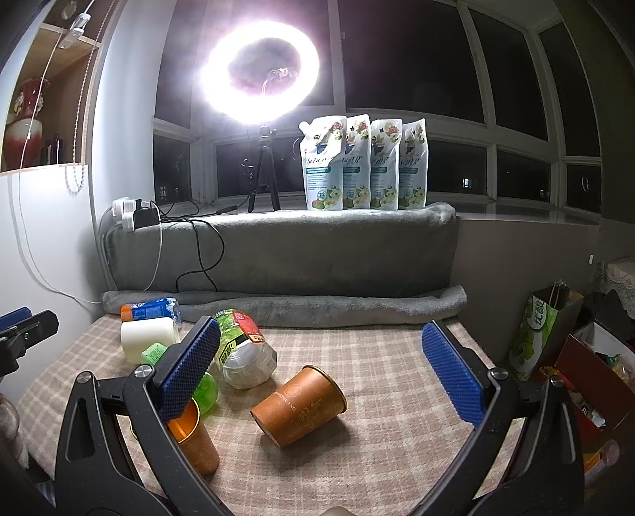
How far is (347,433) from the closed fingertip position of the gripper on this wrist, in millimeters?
186

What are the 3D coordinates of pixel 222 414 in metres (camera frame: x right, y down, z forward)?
(-0.120, 0.202, 0.237)

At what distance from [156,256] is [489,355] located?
2.855 ft

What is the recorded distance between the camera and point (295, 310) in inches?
16.96

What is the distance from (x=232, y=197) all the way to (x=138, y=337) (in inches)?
40.92

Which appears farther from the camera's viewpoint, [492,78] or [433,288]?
[492,78]

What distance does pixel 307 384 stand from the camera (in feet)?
0.728

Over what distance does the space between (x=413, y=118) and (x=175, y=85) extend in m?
1.176

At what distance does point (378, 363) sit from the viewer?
33.0cm

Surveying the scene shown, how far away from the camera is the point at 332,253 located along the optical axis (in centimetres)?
44.7

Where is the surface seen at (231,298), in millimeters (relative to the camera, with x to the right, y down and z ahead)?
(-174, 92, 456)

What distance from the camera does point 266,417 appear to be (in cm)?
18.8

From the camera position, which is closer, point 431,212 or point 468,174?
point 431,212

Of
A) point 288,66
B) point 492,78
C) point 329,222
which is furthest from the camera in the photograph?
point 492,78

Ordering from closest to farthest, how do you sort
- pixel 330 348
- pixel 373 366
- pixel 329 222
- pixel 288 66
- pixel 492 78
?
pixel 373 366
pixel 330 348
pixel 329 222
pixel 288 66
pixel 492 78

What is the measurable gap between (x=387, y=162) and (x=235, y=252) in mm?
379

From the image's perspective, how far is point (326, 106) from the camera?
1.040 meters

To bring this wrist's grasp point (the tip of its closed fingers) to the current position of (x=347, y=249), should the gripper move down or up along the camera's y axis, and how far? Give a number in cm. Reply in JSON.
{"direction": "up", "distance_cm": 4.0}

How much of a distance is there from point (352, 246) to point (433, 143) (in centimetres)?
101.8

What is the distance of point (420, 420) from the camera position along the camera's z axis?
215 millimetres

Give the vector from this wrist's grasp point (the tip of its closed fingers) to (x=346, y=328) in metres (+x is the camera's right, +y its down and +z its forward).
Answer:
(0.048, 0.102, 0.295)

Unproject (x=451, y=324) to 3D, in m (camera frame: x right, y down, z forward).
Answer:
(0.245, 0.135, 0.394)

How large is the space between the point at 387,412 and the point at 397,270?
0.275 metres

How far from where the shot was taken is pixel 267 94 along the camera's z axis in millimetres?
467

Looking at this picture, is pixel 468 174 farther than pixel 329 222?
Yes

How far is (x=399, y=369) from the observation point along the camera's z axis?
31.1 centimetres

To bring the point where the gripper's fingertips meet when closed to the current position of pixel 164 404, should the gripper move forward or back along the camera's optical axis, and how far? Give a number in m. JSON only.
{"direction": "back", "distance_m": 0.075}
